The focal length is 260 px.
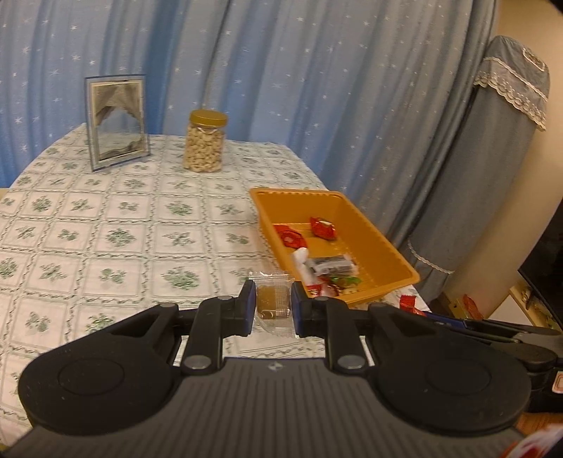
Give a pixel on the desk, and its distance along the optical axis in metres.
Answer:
[123, 225], 0.400 metres

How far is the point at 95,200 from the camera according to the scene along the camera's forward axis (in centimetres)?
42.2

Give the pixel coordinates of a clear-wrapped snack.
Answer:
(273,303)

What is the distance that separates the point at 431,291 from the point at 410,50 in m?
1.30

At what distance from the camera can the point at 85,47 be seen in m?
0.53

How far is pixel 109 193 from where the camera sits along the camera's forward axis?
45.0 centimetres

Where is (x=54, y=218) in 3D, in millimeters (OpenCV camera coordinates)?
(-401, -8, 354)

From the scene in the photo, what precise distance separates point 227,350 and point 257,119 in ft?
2.67

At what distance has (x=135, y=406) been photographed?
0.04m

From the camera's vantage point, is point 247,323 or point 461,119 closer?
point 247,323

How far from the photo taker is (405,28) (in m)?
0.78

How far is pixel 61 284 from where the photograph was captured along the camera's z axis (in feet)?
0.88

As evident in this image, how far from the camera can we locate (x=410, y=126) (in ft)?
3.77

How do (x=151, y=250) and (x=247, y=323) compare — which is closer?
(x=247, y=323)

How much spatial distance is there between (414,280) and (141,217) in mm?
468

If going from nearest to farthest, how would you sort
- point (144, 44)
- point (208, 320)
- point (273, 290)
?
1. point (208, 320)
2. point (273, 290)
3. point (144, 44)

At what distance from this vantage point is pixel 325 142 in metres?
1.09

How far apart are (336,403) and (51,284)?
388mm

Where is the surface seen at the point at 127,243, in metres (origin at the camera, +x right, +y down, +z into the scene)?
(-0.232, 0.033, 0.369)
